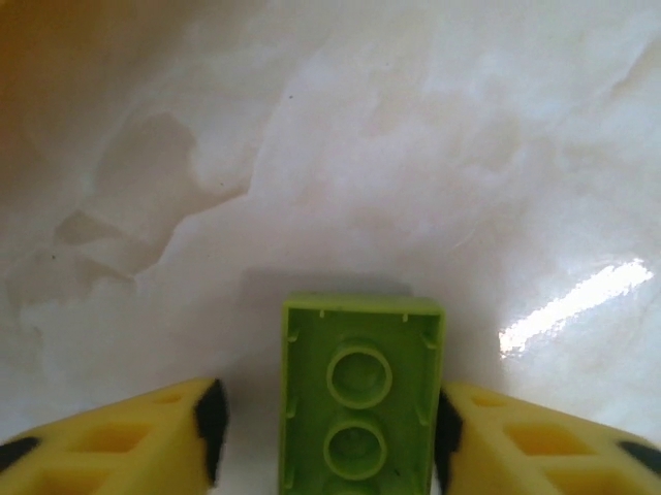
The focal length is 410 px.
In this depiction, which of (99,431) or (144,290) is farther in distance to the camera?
(144,290)

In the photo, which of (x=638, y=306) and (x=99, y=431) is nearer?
(x=99, y=431)

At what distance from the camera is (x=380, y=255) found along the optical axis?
0.297 ft

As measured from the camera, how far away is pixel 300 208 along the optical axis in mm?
90

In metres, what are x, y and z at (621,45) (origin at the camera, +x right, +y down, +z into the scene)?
(0.061, -0.042, 0.083)

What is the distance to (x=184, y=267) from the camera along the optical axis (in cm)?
9.3

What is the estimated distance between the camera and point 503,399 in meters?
0.079

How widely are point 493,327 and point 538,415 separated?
0.023 meters

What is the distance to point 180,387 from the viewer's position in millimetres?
84

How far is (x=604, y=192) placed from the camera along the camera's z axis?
0.284ft

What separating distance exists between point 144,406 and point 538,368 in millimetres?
85

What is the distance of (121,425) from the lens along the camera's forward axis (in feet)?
0.234

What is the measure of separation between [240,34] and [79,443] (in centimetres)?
8.3

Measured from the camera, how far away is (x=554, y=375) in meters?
0.093

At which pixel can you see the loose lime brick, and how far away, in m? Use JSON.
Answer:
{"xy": [359, 397], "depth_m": 0.083}

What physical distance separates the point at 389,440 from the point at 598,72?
8.9cm

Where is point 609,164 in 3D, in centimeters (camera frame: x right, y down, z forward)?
(6.1, -1.9, 8.6)
